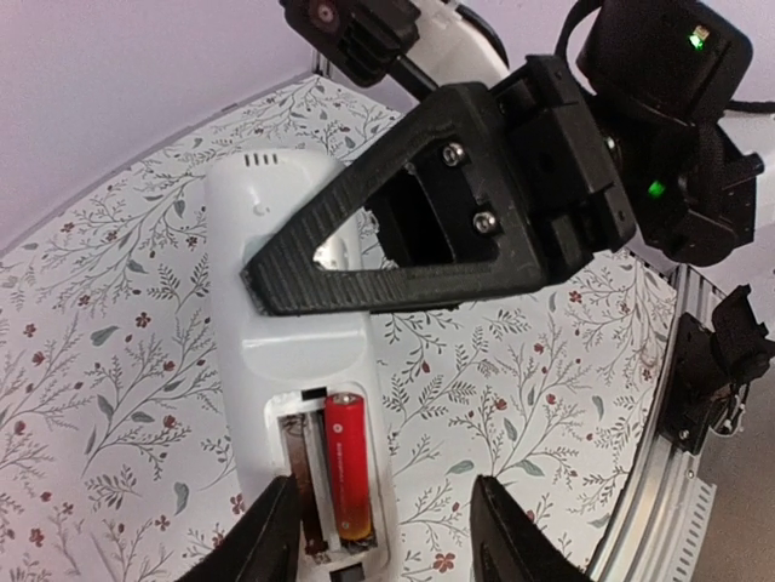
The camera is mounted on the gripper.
### How much up or down, in gripper terms, separates the jaws' aim from the red battery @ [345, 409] in cm? Roughly is fine.
Up by 2 centimeters.

